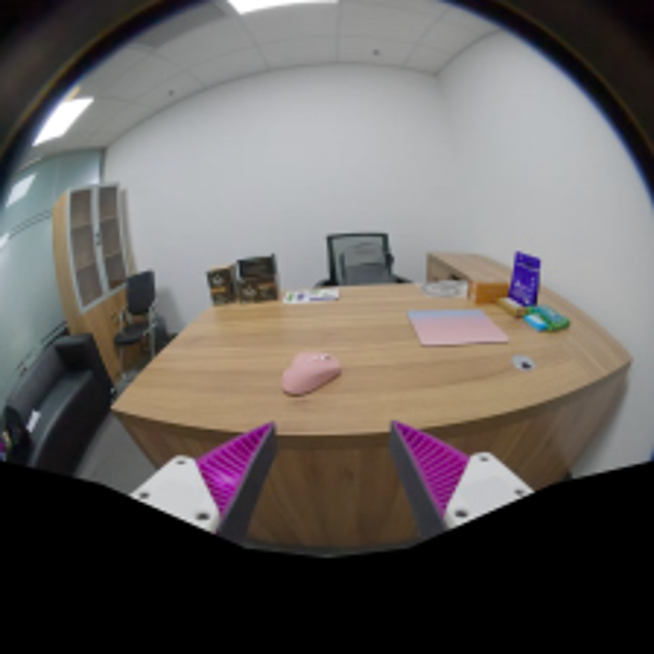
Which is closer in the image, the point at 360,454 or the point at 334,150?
the point at 360,454

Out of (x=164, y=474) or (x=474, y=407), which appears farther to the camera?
(x=474, y=407)

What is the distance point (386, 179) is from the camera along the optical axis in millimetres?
1813

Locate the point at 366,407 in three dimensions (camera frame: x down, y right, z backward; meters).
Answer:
(0.134, 0.065, -0.406)

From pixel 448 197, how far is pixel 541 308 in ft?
5.36

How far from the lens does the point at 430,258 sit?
1630 millimetres

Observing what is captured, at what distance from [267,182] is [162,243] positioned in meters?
1.20

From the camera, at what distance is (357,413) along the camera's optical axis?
0.40m

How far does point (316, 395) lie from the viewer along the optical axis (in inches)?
17.49

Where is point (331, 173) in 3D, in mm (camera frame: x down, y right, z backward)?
(-1236, 32, -1809)

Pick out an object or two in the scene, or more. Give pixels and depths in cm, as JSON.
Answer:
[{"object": "purple box", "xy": [526, 278], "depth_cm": 68.1}, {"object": "wooden desk", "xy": [205, 375], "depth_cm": 52.2}, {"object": "black office chair", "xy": [360, 258], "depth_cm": 157.3}, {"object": "pink mouse mat", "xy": [459, 331], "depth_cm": 60.5}]

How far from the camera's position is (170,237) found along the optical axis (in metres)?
2.01

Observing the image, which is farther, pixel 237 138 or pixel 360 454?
pixel 237 138

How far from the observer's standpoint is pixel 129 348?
6.627 ft

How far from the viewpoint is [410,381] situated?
457 mm

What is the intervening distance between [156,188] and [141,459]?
7.731 feet

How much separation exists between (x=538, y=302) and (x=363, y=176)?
1.64 metres

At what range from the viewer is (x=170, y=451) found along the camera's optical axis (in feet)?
1.42
